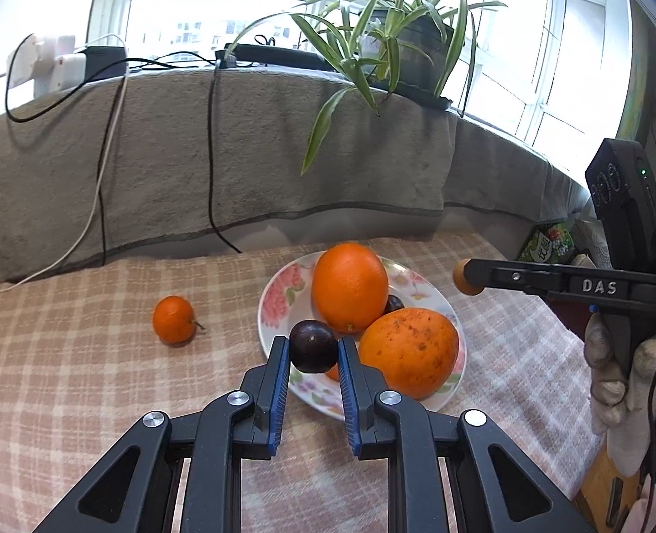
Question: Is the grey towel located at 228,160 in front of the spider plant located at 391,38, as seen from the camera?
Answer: no

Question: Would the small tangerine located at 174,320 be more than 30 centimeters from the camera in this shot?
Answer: no

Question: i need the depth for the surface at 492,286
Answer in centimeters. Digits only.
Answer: 16

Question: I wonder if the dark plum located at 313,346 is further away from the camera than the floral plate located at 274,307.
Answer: no

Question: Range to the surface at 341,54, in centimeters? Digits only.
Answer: 16

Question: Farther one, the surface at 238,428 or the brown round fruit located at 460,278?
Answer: brown round fruit located at 460,278

